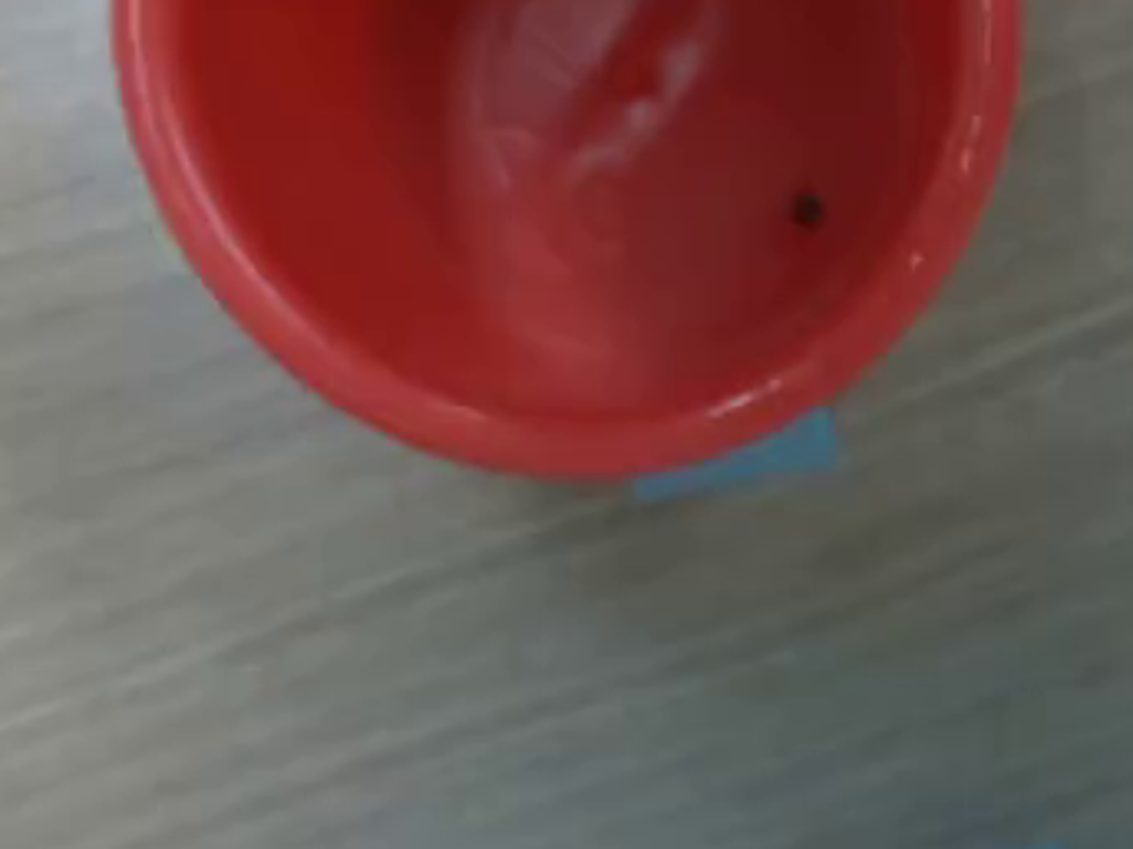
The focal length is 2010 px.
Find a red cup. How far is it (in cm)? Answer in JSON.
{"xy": [573, 127], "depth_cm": 28.3}
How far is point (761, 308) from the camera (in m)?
0.285
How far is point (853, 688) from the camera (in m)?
0.300
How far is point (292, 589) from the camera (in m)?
0.301
